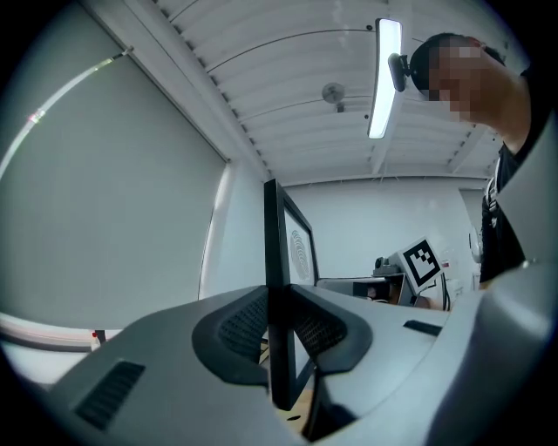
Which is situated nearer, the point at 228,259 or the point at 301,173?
the point at 228,259

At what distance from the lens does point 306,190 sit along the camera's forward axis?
10.606 ft

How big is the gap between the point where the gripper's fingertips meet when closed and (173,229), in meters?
1.50

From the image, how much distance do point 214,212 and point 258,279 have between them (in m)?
1.69

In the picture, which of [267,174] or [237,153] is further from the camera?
[267,174]

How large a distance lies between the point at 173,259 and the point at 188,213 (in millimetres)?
523

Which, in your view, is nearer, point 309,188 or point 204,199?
point 204,199

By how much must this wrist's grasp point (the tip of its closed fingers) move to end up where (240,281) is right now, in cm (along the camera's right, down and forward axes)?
(-71.0, 103.0, 205.8)

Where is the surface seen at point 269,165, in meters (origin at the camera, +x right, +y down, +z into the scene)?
(-0.228, -1.271, 2.901)

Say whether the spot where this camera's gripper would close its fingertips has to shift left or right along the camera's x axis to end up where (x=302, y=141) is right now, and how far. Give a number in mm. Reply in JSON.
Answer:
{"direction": "right", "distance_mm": 429}

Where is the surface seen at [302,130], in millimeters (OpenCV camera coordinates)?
(414, -1689, 2149)

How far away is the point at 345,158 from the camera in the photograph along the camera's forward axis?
2426 mm

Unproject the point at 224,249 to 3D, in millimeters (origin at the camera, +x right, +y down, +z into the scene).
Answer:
(-758, 394, 1712)

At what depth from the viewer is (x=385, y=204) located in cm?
243.8

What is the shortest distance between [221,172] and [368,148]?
2.73 meters

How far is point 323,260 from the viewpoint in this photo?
8.389 feet

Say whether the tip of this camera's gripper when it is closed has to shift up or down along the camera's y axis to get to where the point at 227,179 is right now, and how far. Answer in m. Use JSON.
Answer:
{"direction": "up", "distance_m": 0.705}

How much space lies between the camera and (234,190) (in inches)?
72.98

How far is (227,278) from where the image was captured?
1.83 metres

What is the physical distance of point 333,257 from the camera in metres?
2.52

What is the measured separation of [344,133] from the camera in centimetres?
200.6

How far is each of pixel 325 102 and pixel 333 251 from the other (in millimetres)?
2732

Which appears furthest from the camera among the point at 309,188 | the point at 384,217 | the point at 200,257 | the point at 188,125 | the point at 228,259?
the point at 309,188

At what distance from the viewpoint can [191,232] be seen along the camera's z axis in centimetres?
137.8

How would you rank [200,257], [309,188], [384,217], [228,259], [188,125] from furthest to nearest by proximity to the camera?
[309,188] → [384,217] → [228,259] → [200,257] → [188,125]

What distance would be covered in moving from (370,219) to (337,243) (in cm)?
90.0

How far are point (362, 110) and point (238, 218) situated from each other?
106.16 inches
